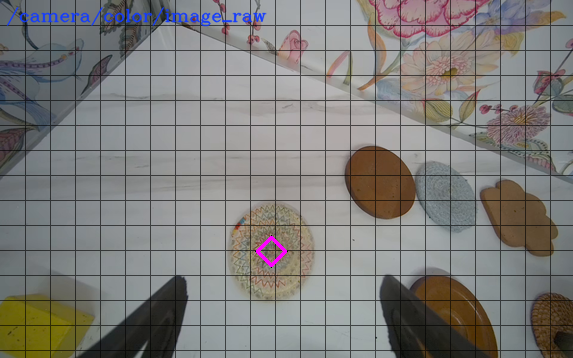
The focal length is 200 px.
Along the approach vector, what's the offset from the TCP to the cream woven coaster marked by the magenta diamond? 11.3cm
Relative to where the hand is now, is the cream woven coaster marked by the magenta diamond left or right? left
